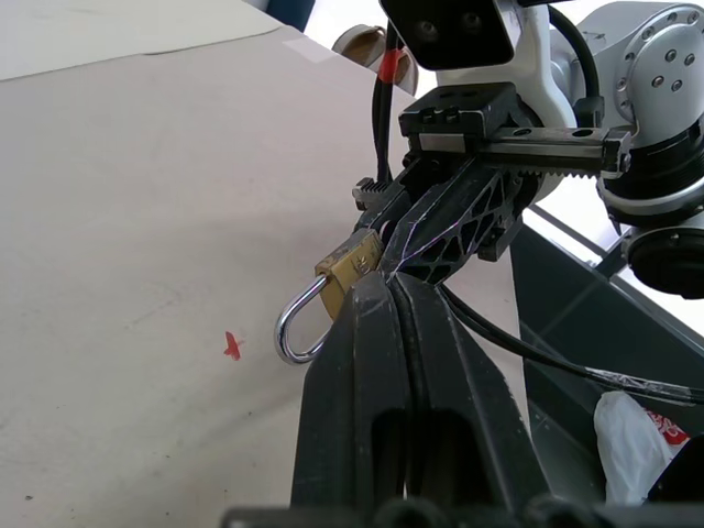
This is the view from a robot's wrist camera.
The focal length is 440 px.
[request] How far would I have to move to get from the spot at x=254, y=498 to the spot at x=117, y=428 in a straight line?
(1) 3.8 cm
(2) 8.7 cm
(3) 13.2 cm
(4) 5.8 cm
[reply] (4)
[request] Compared with the spot at x=215, y=222, is the spot at x=78, y=304 closer to the camera?
(1) No
(2) Yes
[reply] (2)
[request] Is the spot at x=109, y=70 further back in the scene than the spot at x=278, y=402?
(1) Yes
(2) No
[reply] (1)
[request] What's the as-the-crow-flies distance from the spot at x=215, y=222 to the spot at x=78, y=304?
(1) 5.9 cm
(2) 23.9 cm
(3) 14.9 cm
(4) 9.3 cm
[reply] (4)
[request] What distance separates the spot at x=117, y=428 from the camera?
(1) 16.0 cm
(2) 23.8 cm
(3) 10.7 cm
(4) 7.2 cm
[reply] (1)
[request] Based on this photo, what's the distance between the spot at x=420, y=195 and the spot at x=109, y=70?
(1) 16.9 cm
(2) 30.8 cm
[reply] (2)
[request] Is the spot at x=254, y=498 out past 10 cm from the camera?
(1) No
(2) Yes
[reply] (2)
[request] Give the depth of the spot at x=420, y=195 relative to the camera.
(1) 73.6 cm
(2) 15.8 cm
(3) 44.1 cm
(4) 26.4 cm
[reply] (2)
